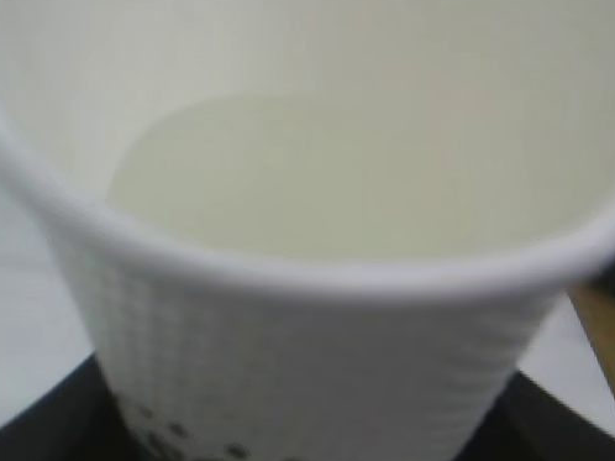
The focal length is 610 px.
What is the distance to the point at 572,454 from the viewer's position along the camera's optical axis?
0.228 ft

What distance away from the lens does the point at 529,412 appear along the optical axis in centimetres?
7.6

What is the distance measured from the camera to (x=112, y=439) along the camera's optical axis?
0.272 feet

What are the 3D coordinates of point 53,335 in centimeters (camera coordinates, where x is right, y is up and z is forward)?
(-9.7, -4.0, 23.2)

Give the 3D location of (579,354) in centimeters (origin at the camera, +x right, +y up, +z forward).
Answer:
(11.6, -5.3, 27.0)

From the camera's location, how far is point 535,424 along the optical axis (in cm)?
7.4

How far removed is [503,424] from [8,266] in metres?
0.231

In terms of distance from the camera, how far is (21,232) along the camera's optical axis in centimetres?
26.7

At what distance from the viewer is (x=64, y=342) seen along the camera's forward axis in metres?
0.231

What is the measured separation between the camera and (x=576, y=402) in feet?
0.827

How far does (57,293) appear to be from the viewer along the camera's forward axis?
24.7cm

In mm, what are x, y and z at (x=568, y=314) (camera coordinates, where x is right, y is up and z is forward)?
(118, -38, 284)

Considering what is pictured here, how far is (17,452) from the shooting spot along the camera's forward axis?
6.7 cm
